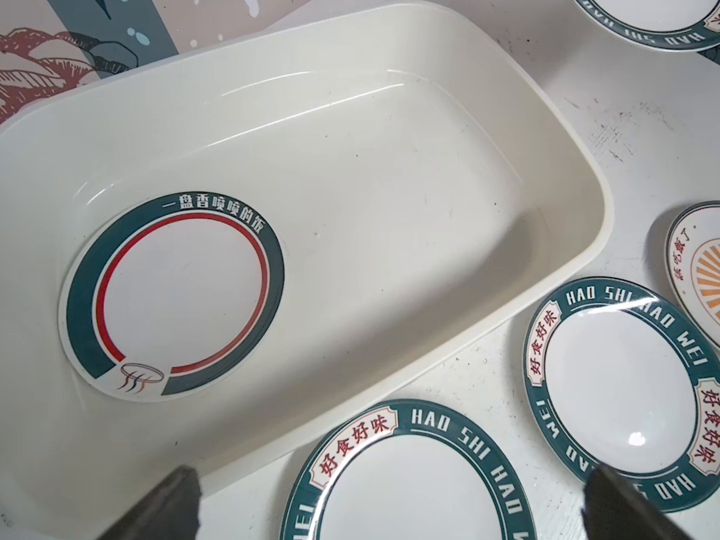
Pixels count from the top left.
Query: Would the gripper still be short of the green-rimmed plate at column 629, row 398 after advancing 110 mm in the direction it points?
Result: Yes.
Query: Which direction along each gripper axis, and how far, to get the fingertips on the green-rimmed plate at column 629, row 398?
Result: 0.211 m right, 0.169 m down, 0.192 m forward.
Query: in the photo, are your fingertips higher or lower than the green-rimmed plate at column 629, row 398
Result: Lower.
